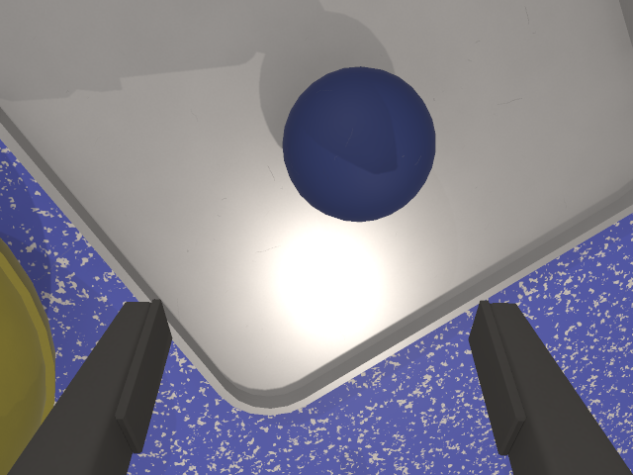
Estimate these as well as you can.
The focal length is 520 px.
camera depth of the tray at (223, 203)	21.9 centimetres
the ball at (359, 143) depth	16.3 centimetres
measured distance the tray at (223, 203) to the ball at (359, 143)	7.8 centimetres
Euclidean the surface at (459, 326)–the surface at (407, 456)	8.4 centimetres
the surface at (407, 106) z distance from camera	16.9 centimetres
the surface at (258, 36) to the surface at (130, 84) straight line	5.2 centimetres
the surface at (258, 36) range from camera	19.8 centimetres
